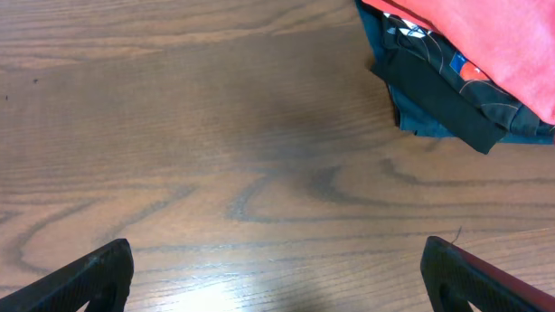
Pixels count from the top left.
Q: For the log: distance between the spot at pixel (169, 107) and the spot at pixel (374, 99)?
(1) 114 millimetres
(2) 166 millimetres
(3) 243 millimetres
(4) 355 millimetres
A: 3
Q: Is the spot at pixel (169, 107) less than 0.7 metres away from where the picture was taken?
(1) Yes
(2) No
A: 1
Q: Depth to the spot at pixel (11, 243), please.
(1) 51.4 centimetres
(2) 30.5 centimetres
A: 2
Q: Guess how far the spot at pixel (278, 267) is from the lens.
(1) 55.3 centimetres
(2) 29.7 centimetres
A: 2
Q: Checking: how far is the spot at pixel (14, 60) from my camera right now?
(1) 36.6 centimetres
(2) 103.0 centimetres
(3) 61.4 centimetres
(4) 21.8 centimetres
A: 1
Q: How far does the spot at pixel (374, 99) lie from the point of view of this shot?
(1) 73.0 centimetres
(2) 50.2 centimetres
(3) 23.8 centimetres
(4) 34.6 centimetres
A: 4
